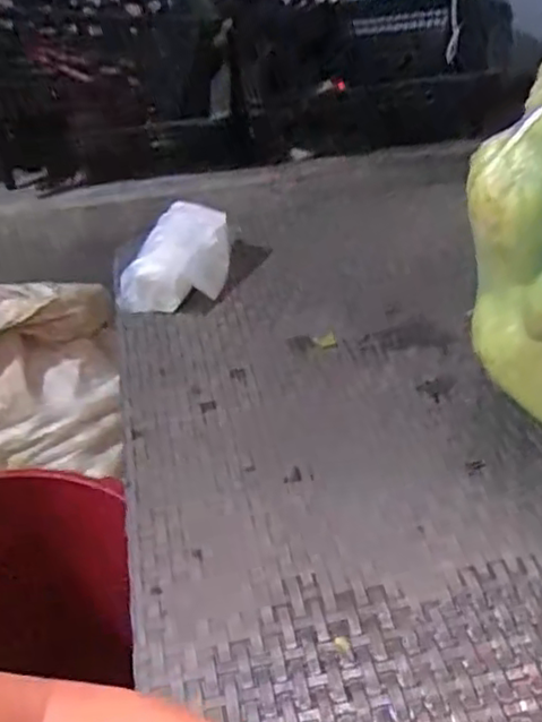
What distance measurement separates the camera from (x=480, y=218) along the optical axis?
0.491 metres

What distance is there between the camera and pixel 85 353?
1.368m

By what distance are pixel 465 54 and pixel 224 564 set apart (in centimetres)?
153.5

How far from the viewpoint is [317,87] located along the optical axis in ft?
5.451

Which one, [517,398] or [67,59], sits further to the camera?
[67,59]

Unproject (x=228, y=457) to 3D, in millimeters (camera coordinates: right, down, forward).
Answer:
(-33, 74, 548)

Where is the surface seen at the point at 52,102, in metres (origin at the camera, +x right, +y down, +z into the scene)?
(-0.496, -0.580, 1.743)

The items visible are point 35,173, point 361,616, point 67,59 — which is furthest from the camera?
point 35,173

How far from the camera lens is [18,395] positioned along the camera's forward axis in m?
1.359

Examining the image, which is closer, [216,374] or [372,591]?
[372,591]

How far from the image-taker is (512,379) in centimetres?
52.4

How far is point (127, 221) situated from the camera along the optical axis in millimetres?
1524

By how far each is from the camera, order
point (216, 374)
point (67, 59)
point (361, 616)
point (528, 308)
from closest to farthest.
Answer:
point (361, 616) → point (528, 308) → point (216, 374) → point (67, 59)

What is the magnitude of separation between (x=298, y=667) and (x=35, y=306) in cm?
101.6

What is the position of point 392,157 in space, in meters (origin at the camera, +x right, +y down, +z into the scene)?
(0.275, -0.455, 1.732)

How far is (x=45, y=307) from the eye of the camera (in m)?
1.326

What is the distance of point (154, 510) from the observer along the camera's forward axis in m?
0.511

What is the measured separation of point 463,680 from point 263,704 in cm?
11.3

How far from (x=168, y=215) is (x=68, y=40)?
1.108 meters

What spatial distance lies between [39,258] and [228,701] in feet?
4.385

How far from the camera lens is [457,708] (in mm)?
380

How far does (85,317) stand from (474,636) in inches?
42.05

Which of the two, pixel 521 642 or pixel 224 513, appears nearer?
pixel 521 642
